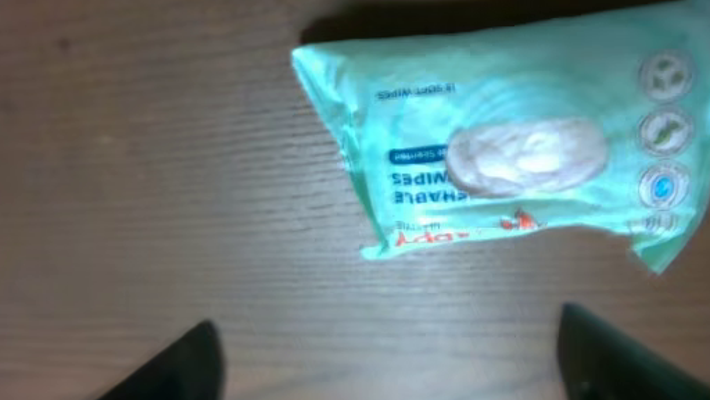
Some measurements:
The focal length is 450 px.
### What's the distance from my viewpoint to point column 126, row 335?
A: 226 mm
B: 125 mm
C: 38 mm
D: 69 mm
A: 226 mm

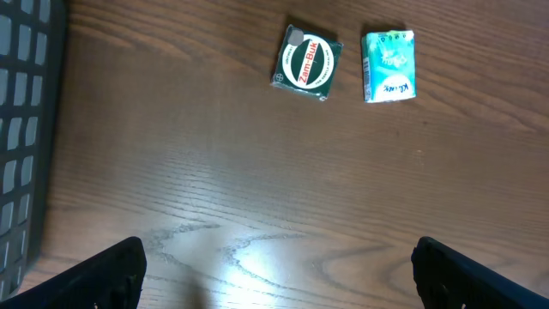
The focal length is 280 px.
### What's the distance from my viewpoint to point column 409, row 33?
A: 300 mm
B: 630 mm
A: 300 mm

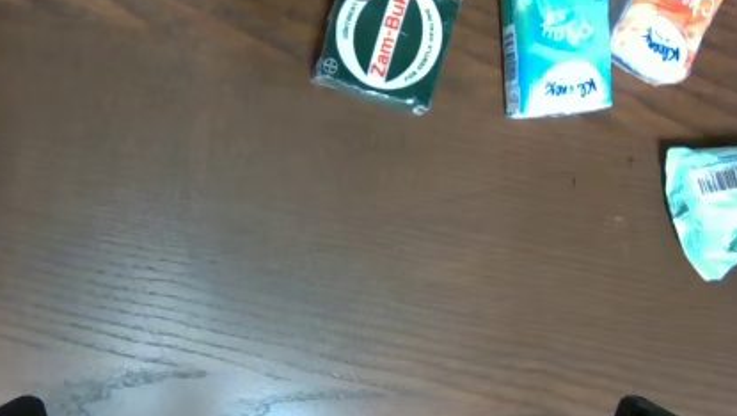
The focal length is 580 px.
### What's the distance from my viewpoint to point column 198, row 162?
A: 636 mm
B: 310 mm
B: 310 mm

